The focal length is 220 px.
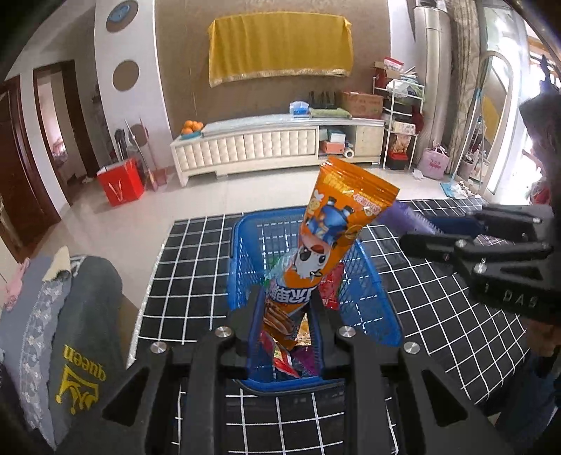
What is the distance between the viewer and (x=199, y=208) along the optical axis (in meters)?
1.311

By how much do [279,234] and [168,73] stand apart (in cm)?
181.2

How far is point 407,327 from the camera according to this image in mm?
290

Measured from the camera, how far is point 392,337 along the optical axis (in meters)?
0.179

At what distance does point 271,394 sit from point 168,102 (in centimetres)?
199.9

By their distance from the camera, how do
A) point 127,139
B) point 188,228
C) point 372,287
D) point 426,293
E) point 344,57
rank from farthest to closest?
point 127,139 > point 344,57 > point 188,228 > point 426,293 > point 372,287

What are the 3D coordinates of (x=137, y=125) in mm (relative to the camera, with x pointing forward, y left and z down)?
(1352, 1259, -948)

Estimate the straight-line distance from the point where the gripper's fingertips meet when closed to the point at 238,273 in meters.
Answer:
0.140

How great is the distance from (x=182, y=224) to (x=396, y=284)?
518 millimetres

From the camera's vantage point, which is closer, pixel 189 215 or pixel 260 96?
pixel 189 215

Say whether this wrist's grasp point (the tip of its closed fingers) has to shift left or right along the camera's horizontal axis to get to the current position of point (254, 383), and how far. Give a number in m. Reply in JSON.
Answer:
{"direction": "left", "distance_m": 0.026}

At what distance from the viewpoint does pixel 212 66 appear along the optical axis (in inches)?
45.43

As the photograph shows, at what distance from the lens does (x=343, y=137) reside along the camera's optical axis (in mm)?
1480

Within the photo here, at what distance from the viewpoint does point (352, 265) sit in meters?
0.287

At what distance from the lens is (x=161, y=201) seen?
142.7cm

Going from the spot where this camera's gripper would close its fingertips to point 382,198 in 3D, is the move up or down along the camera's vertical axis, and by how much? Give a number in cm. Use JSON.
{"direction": "up", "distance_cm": 4.9}

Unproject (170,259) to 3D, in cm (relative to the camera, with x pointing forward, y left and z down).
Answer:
(42.8, 25.3, 5.4)

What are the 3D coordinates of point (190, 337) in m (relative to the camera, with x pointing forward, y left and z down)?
(0.297, 0.153, 0.166)

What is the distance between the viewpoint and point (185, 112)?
145.7 centimetres

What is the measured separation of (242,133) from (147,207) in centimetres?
89.5

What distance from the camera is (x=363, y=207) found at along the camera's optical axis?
3.07 inches

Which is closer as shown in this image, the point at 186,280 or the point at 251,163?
the point at 186,280

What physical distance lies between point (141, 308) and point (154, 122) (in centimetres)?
176.1

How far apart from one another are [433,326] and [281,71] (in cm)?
174.7

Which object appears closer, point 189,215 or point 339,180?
point 339,180

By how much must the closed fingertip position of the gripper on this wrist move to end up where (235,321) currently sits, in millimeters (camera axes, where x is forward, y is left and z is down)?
(-45, 20, 2)

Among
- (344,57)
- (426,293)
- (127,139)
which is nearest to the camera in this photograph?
(426,293)
